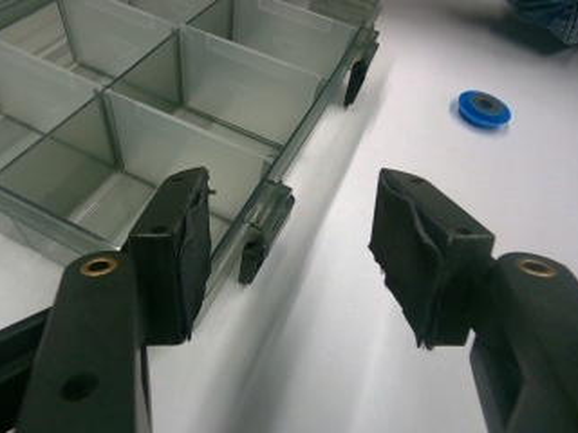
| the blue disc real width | 2.8 centimeters |
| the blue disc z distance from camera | 21.4 centimeters |
